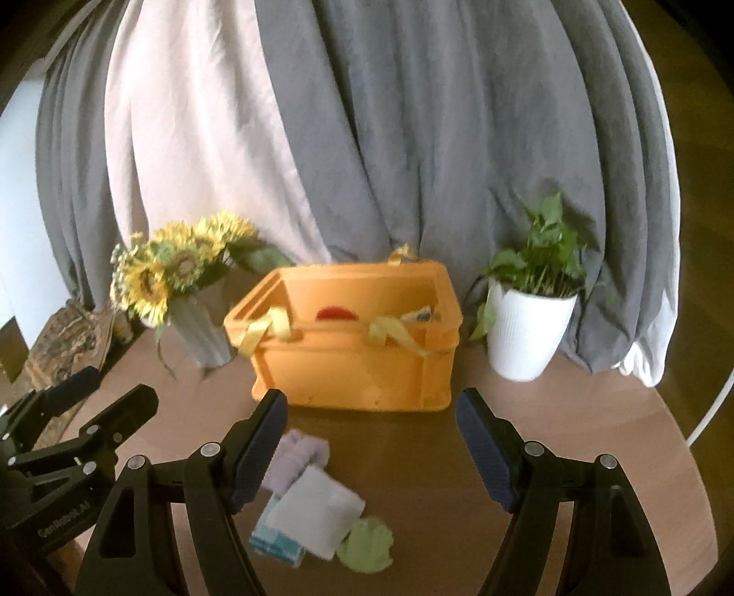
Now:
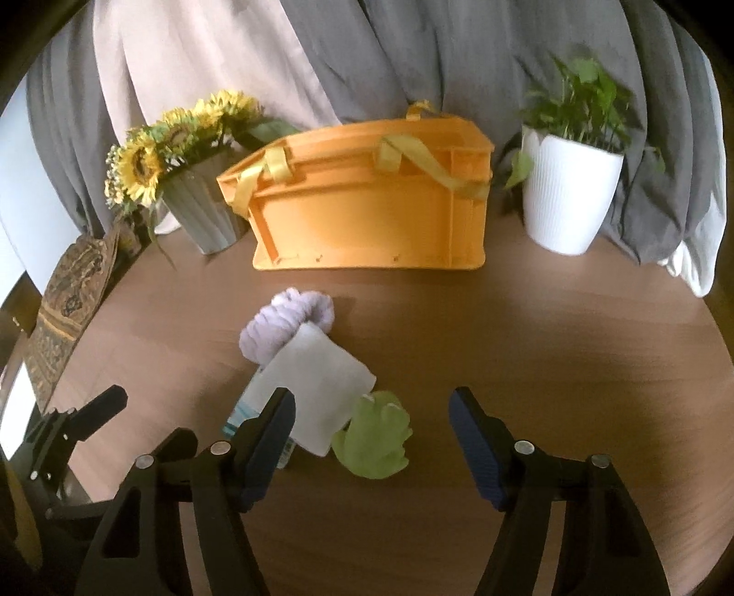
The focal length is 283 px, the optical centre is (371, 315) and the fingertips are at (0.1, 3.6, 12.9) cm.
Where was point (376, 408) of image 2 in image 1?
[369, 529]
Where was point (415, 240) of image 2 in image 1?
[394, 390]
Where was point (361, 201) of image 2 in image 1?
[350, 361]
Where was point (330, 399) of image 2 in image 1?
[332, 520]
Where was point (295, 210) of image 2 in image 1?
[293, 360]
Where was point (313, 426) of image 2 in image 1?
[321, 541]
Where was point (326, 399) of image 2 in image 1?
[330, 520]
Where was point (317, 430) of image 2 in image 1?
[324, 543]
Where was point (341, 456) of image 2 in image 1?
[343, 558]
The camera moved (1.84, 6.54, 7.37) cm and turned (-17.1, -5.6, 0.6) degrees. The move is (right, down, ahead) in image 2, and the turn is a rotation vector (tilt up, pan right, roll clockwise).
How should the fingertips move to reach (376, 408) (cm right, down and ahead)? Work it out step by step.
In image 1: (369, 529)
Lens distortion: too large to triangulate
Estimated depth ≈ 17.1 cm
Right of the camera ≈ 0.3 cm
Down from the camera ≈ 5.8 cm
Offset = (right, down, depth) - fingertips = (0.3, 5.8, 17.1) - (0.1, 3.6, 12.9) = (0.2, 2.2, 4.2) cm
Between the fingers? no
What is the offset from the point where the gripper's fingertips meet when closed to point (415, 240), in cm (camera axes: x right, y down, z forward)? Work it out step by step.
In image 1: (394, 390)
Lens distortion: small
Without the rotation = (394, 390) rotated by (17.1, 5.6, -0.6) degrees = (421, 304)
Disparity in y = 304 - 240 = 64 px
Pixels from centre = 304 - 315 = -11 px
Depth = (focal length * move down - pixels from centre * move ahead) / disparity = (283 * 6.54 - (-11) * 7.37) / 64 = (1850.82 - (-81.07)) / 64 = 1931.89 / 64 = 30.2 cm
Right of the camera ≈ 4.9 cm
Down from the camera ≈ -8.3 cm
Offset = (right, down, depth) - fingertips = (4.9, -8.3, 30.2) - (0.1, 3.6, 12.9) = (4.8, -11.9, 17.3) cm
Between the fingers? no
